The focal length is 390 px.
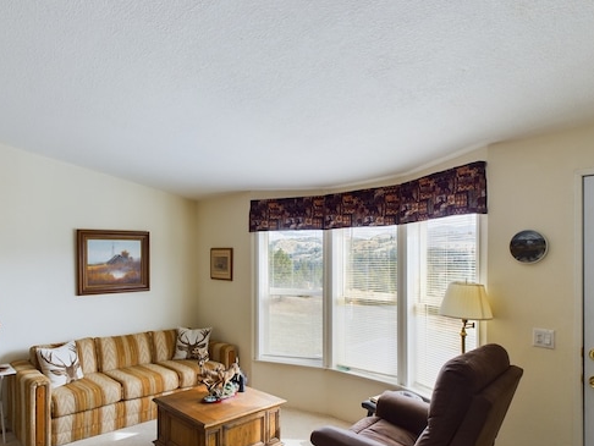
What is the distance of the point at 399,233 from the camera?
3.50 meters

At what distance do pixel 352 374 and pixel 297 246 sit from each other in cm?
142

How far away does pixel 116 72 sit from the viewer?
7.10 feet

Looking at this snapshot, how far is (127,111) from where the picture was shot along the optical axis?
2657mm

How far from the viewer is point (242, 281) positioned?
451 cm

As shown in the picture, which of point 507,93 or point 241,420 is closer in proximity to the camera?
point 507,93

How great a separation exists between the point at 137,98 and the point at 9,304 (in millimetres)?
2603

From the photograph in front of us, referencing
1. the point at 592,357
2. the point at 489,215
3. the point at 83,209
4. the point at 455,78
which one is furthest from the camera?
the point at 83,209

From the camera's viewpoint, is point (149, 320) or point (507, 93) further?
point (149, 320)

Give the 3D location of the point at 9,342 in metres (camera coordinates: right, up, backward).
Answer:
(-2.73, -1.14, -3.56)

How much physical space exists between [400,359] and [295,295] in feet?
4.31

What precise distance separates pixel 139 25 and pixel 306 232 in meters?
2.78

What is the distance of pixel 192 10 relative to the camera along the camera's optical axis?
5.33 feet

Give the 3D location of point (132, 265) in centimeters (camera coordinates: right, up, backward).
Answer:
(-192, -50, -449)

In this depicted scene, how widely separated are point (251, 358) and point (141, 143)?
256 centimetres

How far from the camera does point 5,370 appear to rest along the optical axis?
3206 mm

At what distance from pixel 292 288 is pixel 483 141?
2387mm

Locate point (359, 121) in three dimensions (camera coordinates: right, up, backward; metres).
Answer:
(0.38, 0.62, -2.50)

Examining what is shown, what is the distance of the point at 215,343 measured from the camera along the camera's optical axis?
178 inches

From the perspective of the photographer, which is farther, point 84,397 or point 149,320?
point 149,320

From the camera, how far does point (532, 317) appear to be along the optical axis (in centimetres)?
249

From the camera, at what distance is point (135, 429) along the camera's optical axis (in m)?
3.50

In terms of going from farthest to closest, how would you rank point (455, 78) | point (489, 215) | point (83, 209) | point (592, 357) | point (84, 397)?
point (83, 209) → point (84, 397) → point (489, 215) → point (592, 357) → point (455, 78)
